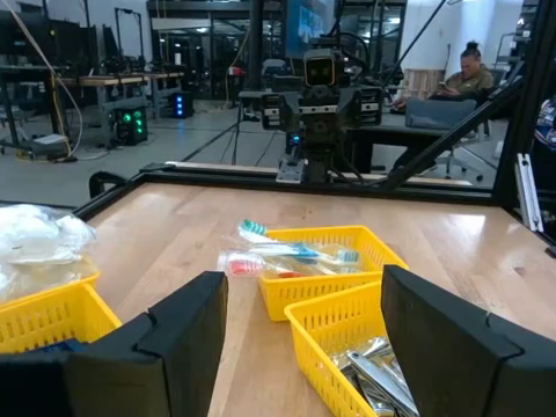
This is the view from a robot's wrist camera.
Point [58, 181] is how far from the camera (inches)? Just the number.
129.3
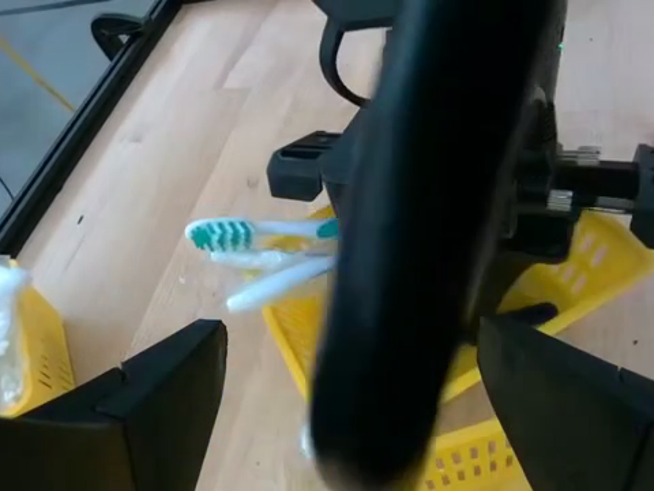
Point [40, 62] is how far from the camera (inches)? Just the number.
98.0
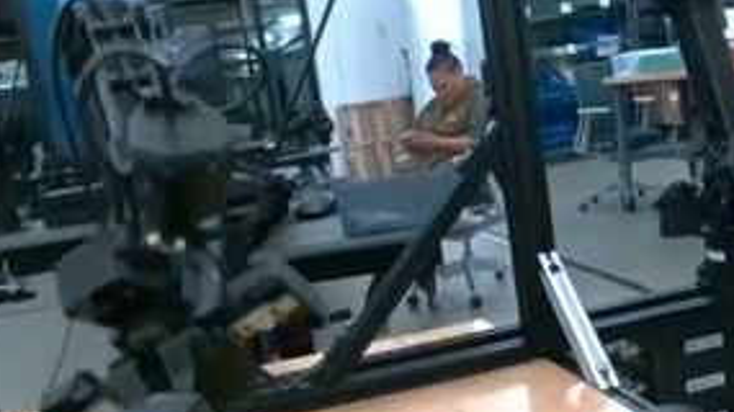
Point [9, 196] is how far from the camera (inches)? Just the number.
53.1
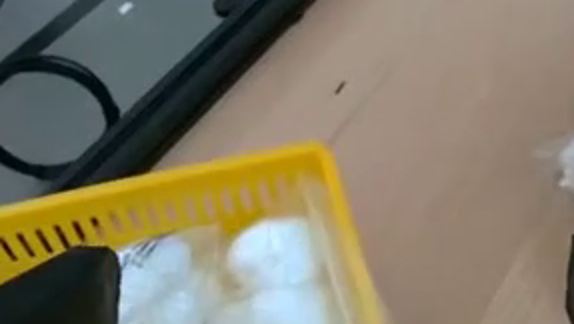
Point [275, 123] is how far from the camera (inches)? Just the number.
12.3
